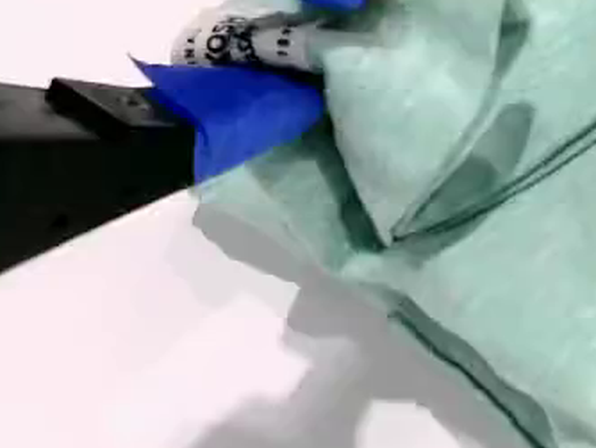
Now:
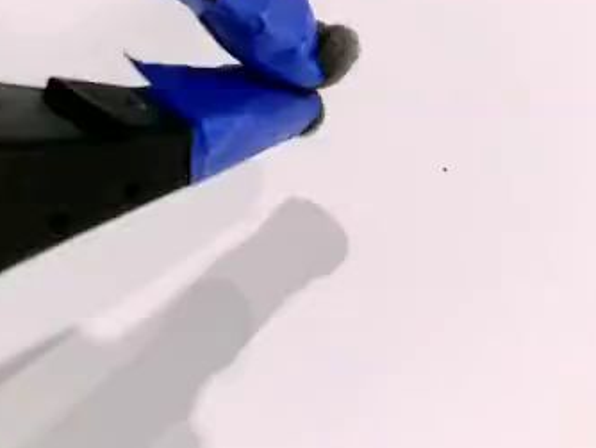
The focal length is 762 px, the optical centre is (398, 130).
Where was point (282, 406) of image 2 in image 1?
out of view
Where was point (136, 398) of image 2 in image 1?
out of view
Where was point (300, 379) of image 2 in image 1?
out of view
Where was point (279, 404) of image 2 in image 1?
out of view
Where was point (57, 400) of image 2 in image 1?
out of view
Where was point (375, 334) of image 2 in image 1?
out of view
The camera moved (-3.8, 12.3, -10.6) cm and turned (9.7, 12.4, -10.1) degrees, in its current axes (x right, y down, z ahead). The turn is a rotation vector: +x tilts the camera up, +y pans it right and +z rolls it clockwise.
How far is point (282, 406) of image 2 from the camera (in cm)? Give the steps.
Match in image 1: out of view, so can't triangulate
Estimated depth ≈ 11.9 cm
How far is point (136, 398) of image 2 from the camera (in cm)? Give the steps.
Match in image 1: out of view, so can't triangulate
Estimated depth ≈ 12.6 cm
